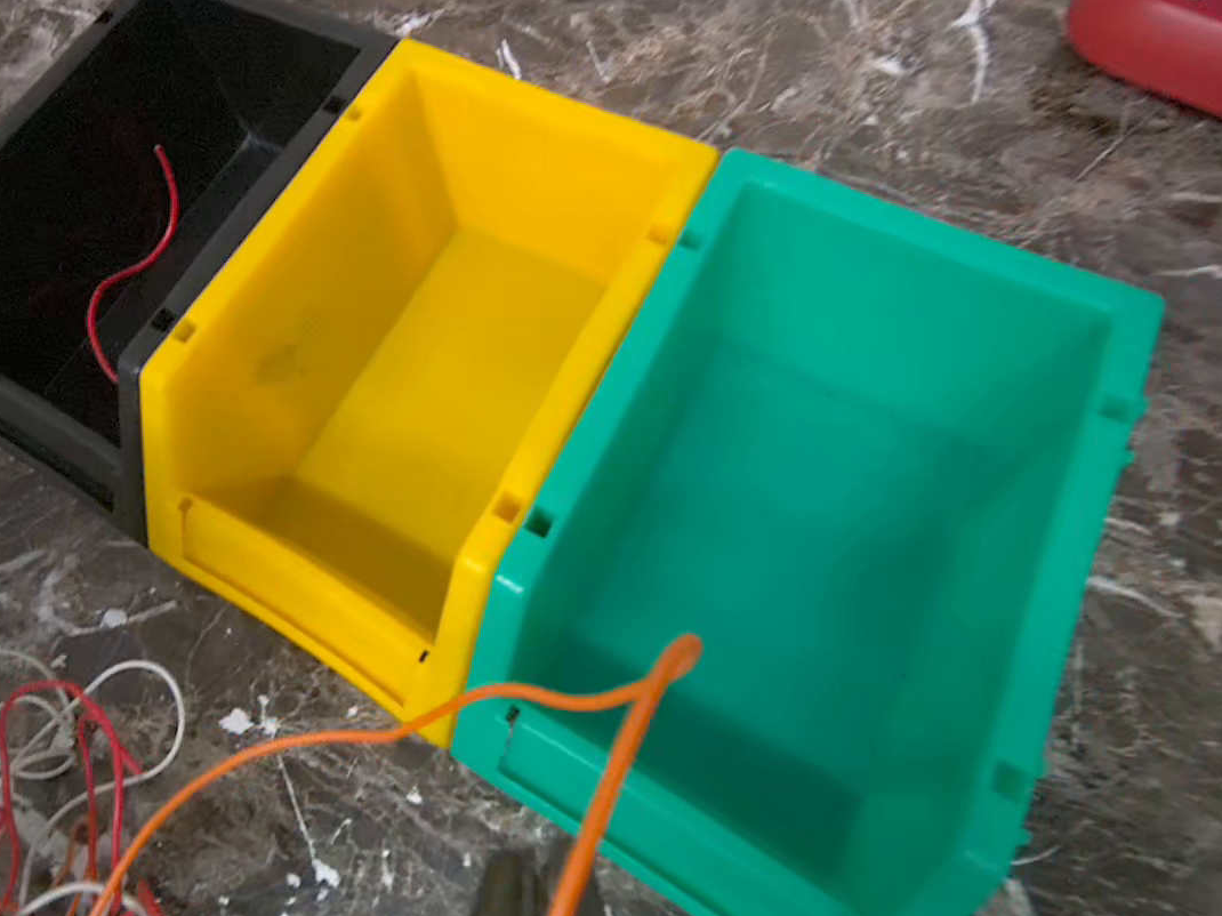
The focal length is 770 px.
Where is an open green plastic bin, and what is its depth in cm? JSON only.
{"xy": [951, 238], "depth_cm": 20.8}
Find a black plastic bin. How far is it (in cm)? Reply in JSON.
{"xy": [15, 161], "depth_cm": 27.6}
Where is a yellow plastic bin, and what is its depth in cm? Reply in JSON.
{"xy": [537, 105], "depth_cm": 24.8}
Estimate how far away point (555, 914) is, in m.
0.080
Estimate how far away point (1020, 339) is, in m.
0.215
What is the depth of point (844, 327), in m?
0.250
